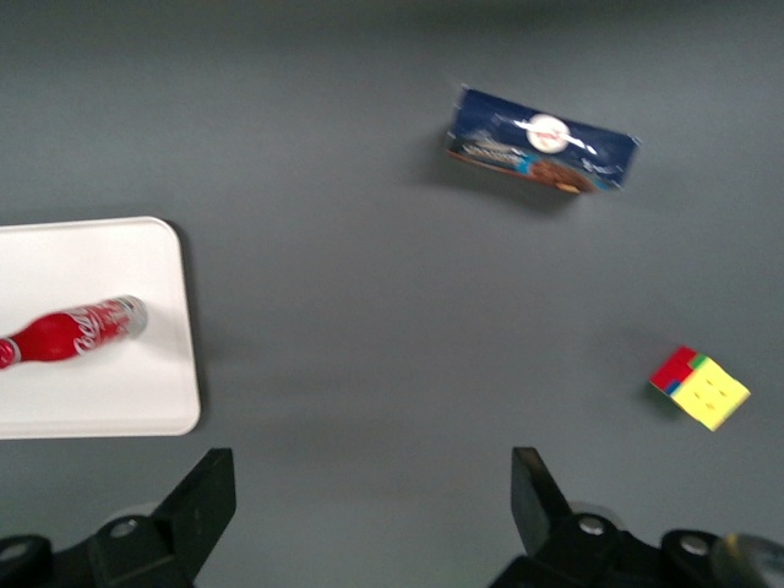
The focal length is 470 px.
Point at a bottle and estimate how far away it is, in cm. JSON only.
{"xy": [67, 333], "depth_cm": 45.6}
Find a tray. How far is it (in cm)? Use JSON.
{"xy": [135, 392], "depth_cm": 58.9}
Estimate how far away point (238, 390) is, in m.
0.580
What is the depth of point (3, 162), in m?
0.561
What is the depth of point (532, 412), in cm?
55.6
